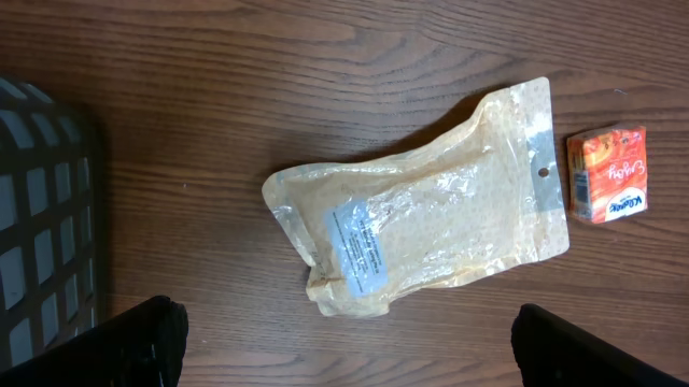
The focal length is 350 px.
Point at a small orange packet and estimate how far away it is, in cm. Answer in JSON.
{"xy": [606, 151], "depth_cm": 28.0}
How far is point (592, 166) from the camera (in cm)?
28.2
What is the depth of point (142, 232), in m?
0.28
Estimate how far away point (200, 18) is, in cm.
24.8
